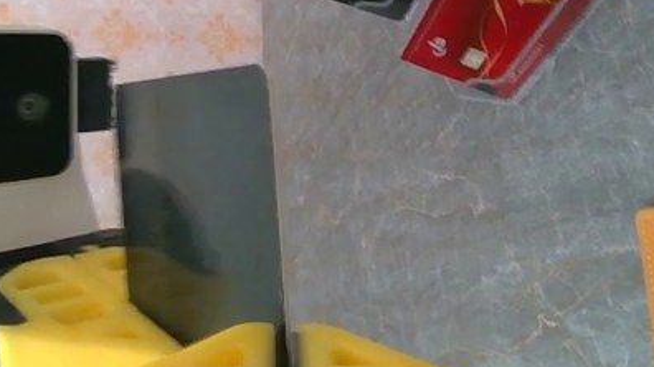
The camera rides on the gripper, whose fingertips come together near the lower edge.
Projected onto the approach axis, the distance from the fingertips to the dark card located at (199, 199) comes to 0.9 in.
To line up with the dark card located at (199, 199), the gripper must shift left.
